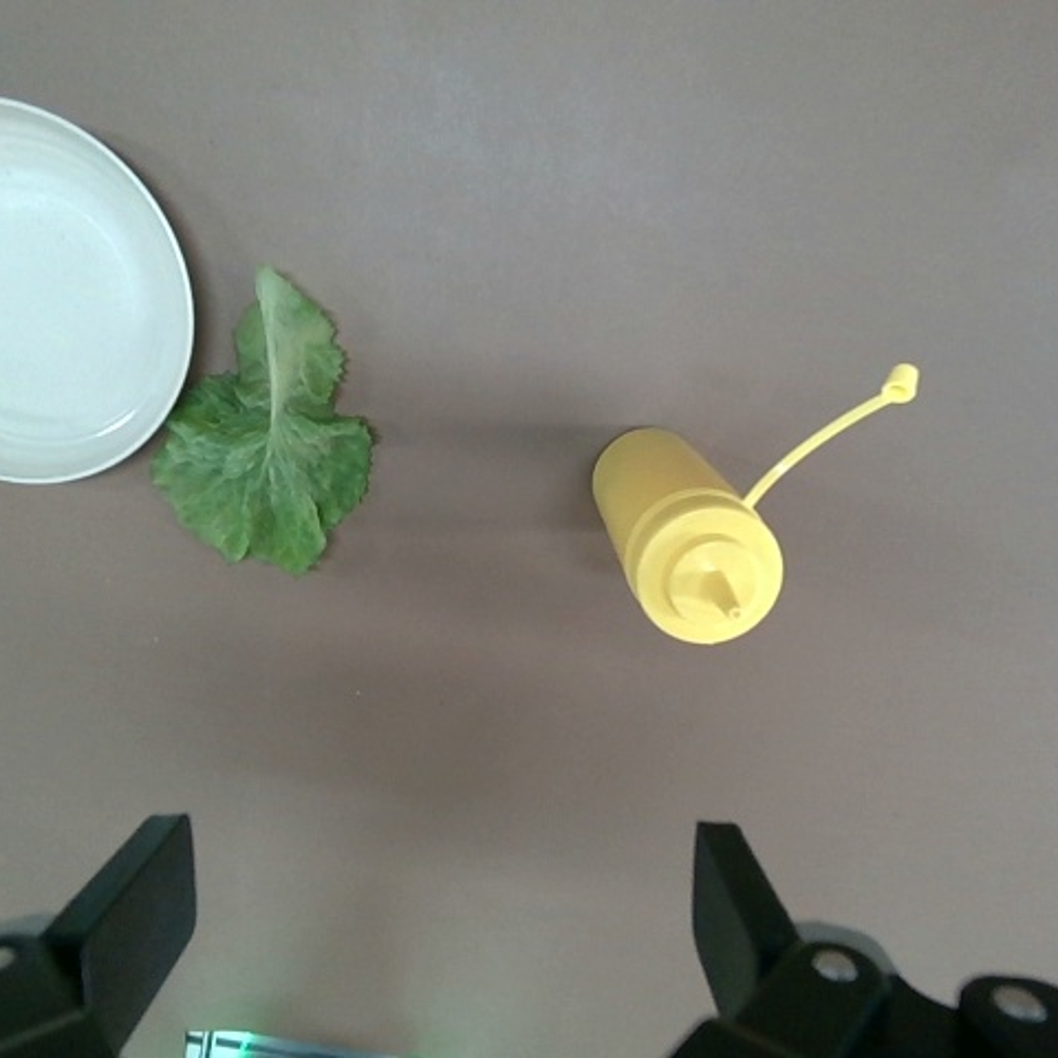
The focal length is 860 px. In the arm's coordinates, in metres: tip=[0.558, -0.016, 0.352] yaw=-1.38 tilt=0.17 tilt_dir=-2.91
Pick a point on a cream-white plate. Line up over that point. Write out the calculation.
Cream-white plate: at (1, 276)
Where the gripper would land: (478, 463)
Gap right in the picture ≈ -0.261 m
Gap up in the picture ≈ 0.109 m
Picture right, in the arm's axes = (cos(yaw), sin(yaw)) = (cos(-1.38), sin(-1.38)) = (0.190, -0.982)
Picture up, in the arm's axes = (-sin(yaw), cos(yaw)) = (0.982, 0.190)
Move = gap right × picture right + gap up × picture up = -0.261 × (0.190, -0.982) + 0.109 × (0.982, 0.190) = (0.057, 0.277) m
Goal = tip + move = (0.558, -0.016) + (0.057, 0.277) = (0.615, 0.261) m
Length of the move = √(0.057² + 0.277²) = 0.283 m
Already lined up (within 0.02 m)? 0.283 ≥ 0.02, so no
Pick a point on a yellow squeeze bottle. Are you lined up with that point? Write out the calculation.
Yellow squeeze bottle: at (695, 549)
Where the gripper would land: (478, 463)
Gap right in the picture ≈ 0.089 m
Gap up in the picture ≈ -0.001 m
Picture right, in the arm's axes = (cos(yaw), sin(yaw)) = (cos(-1.38), sin(-1.38)) = (0.190, -0.982)
Picture up, in the arm's axes = (-sin(yaw), cos(yaw)) = (0.982, 0.190)
Move = gap right × picture right + gap up × picture up = 0.089 × (0.190, -0.982) + (-0.001) × (0.982, 0.190) = (0.016, -0.088) m
Goal = tip + move = (0.558, -0.016) + (0.016, -0.088) = (0.574, -0.104) m
Length of the move = √(0.016² + (-0.088)²) = 0.089 m
Lined up (within 0.02 m)? 0.089 ≥ 0.02, so no
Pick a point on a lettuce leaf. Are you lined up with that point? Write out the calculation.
Lettuce leaf: at (261, 468)
Where the gripper would land: (478, 463)
Gap right in the picture ≈ -0.124 m
Gap up in the picture ≈ 0.003 m
Picture right, in the arm's axes = (cos(yaw), sin(yaw)) = (cos(-1.38), sin(-1.38)) = (0.190, -0.982)
Picture up, in the arm's axes = (-sin(yaw), cos(yaw)) = (0.982, 0.190)
Move = gap right × picture right + gap up × picture up = -0.124 × (0.190, -0.982) + 0.003 × (0.982, 0.190) = (-0.021, 0.122) m
Goal = tip + move = (0.558, -0.016) + (-0.021, 0.122) = (0.537, 0.106) m
Length of the move = √((-0.021)² + 0.122²) = 0.124 m
Lined up (within 0.02 m)? 0.124 ≥ 0.02, so no
